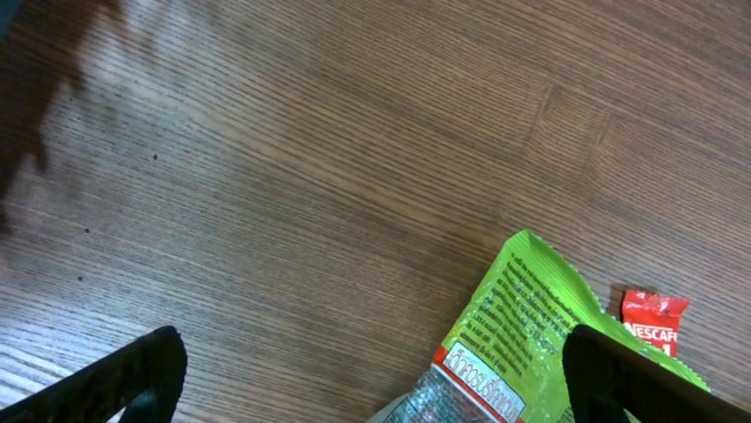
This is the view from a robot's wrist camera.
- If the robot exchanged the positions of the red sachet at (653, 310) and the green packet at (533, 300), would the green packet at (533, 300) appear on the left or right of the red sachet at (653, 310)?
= right
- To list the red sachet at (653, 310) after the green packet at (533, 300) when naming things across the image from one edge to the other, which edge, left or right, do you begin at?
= left
